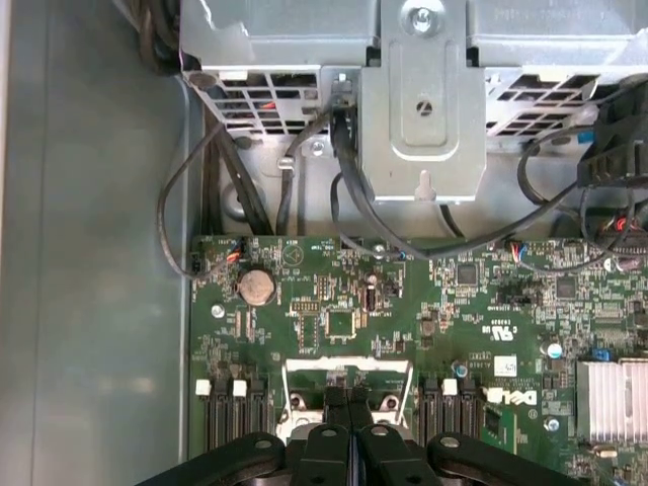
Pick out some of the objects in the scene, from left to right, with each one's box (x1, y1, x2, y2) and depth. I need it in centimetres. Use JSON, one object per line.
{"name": "black cable", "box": [133, 1, 180, 76], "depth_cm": 17.4}
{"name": "black cable", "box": [145, 0, 179, 53], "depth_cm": 16.0}
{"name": "black cable", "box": [156, 124, 227, 280], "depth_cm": 21.7}
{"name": "green circuit board", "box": [189, 237, 648, 485], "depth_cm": 23.3}
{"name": "black memory slot", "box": [206, 380, 229, 451], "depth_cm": 23.0}
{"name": "black cable", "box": [217, 131, 273, 235], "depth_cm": 24.9}
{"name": "black memory slot", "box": [248, 380, 269, 432], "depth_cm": 23.1}
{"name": "black cable", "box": [275, 113, 330, 235], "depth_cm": 21.2}
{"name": "black cable", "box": [333, 113, 576, 259], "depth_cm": 16.7}
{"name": "black memory slot", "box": [418, 380, 443, 447], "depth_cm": 23.0}
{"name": "black cable", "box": [440, 205, 465, 238], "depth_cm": 24.0}
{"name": "black memory slot", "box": [461, 380, 482, 438], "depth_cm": 22.7}
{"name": "black cable", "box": [517, 127, 592, 221], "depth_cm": 22.3}
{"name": "silver heat sink", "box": [577, 360, 648, 443], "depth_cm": 22.0}

